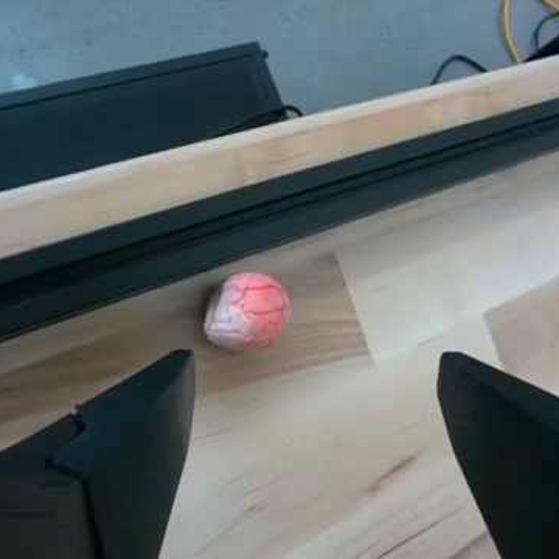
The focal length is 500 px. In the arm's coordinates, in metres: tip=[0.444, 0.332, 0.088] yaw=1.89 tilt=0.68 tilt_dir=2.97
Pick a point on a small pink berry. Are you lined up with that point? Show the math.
Small pink berry: pixel (247, 311)
Going straight down, the gripper lands at: (233, 384)
Error right in the image ≈ -0.004 m
Error up in the image ≈ 0.021 m
Image right, in the arm's axes = (cos(yaw), sin(yaw)) = (cos(1.89), sin(1.89)) = (-0.314, 0.949)
Image up, in the arm's axes = (-sin(yaw), cos(yaw)) = (-0.949, -0.314)
Move = error right * image right + error up * image up = -0.004 * (-0.314, 0.949) + 0.021 * (-0.949, -0.314) = (-0.019, -0.010) m
Target = tip + move = (0.444, 0.332) + (-0.019, -0.010) = (0.425, 0.322) m
Length of the move = sqrt((-0.019)^2 + (-0.010)^2) = 0.021 m
Lined up (within 0.02 m)? 0.021 >= 0.02, so no
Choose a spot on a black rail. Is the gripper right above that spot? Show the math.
Black rail: pixel (236, 218)
Going straight down, the gripper lands at: (233, 384)
Error right in the image ≈ -0.008 m
Error up in the image ≈ 0.050 m
Image right, in the arm's axes = (cos(yaw), sin(yaw)) = (cos(1.89), sin(1.89)) = (-0.314, 0.949)
Image up, in the arm's axes = (-sin(yaw), cos(yaw)) = (-0.949, -0.314)
Move = error right * image right + error up * image up = -0.008 * (-0.314, 0.949) + 0.050 * (-0.949, -0.314) = (-0.045, -0.023) m
Target = tip + move = (0.444, 0.332) + (-0.045, -0.023) = (0.399, 0.309) m
Length of the move = sqrt((-0.045)^2 + (-0.023)^2) = 0.051 m
Lined up (within 0.02 m)? 0.051 >= 0.02, so no
